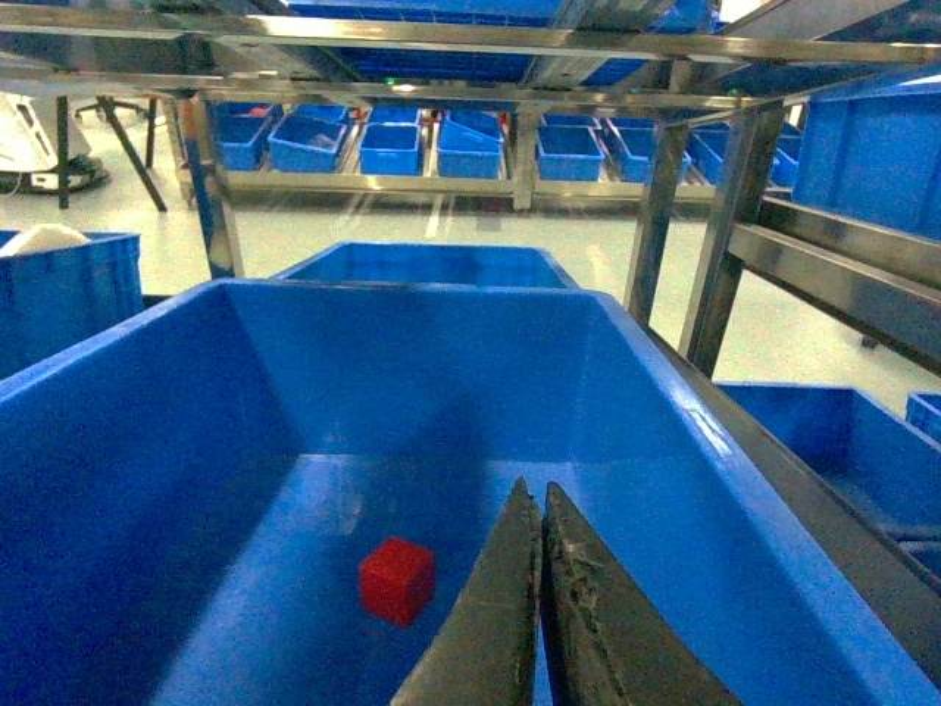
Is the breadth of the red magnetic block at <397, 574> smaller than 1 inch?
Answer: nope
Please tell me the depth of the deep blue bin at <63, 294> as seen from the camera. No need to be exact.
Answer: Relative to the camera, the deep blue bin at <63, 294> sits at a depth of 30 inches.
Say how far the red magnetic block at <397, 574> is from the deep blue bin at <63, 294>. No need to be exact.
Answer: The vector from the red magnetic block at <397, 574> to the deep blue bin at <63, 294> has a length of 27 inches.
